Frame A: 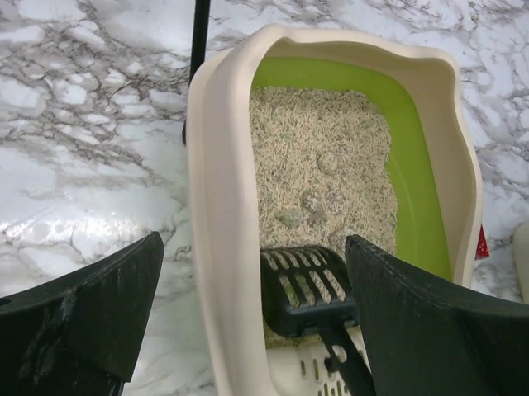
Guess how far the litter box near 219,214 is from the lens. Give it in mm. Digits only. 247
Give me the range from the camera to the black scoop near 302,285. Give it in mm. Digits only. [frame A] 288
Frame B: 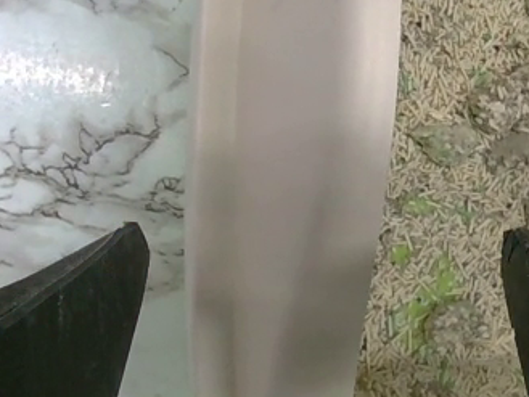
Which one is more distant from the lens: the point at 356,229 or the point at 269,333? point at 269,333
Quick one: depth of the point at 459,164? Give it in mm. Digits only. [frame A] 323
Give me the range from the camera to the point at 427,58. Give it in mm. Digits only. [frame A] 297
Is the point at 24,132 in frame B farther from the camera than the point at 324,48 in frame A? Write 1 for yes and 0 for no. 0
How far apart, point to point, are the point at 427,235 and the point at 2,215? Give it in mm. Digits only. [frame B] 179
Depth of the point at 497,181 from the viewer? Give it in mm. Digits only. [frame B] 289
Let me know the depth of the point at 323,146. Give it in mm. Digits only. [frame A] 404
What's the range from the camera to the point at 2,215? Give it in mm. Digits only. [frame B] 256
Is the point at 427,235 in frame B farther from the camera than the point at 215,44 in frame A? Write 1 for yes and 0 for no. 0
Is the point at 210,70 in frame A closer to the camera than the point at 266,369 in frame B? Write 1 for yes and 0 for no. 0
